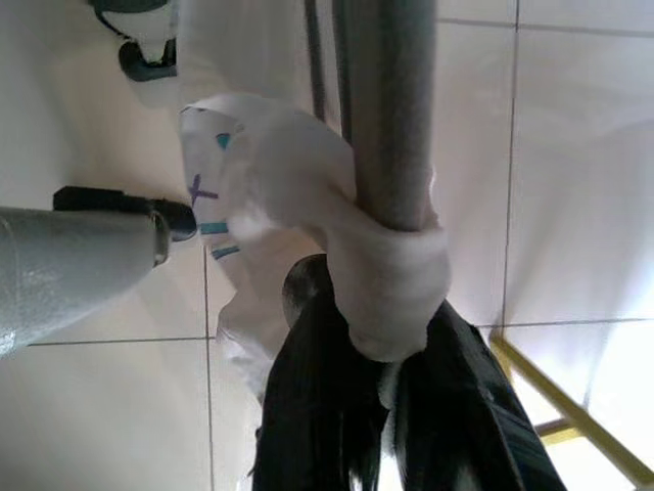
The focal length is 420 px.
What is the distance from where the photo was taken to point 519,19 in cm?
73.0

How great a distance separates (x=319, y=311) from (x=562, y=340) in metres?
0.876

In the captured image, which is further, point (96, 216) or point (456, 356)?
point (96, 216)

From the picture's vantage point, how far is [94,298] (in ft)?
0.888

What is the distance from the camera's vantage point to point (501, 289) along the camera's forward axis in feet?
2.553

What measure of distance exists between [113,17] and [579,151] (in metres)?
0.799

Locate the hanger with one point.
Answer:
(391, 114)

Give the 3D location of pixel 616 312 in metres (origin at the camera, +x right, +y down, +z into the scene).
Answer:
(0.578, 0.143, 0.801)

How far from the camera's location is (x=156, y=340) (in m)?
0.749

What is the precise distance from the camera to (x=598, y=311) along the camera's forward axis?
31.37 inches

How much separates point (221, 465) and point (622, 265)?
886 mm

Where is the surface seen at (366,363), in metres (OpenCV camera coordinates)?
(0.006, 0.018, 0.061)

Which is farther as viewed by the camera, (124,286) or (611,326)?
(611,326)

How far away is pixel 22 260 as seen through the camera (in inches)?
8.36

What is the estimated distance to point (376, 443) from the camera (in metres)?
0.061

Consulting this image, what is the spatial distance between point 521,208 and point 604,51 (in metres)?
0.342

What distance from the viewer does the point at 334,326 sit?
0.064m

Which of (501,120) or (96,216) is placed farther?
(501,120)
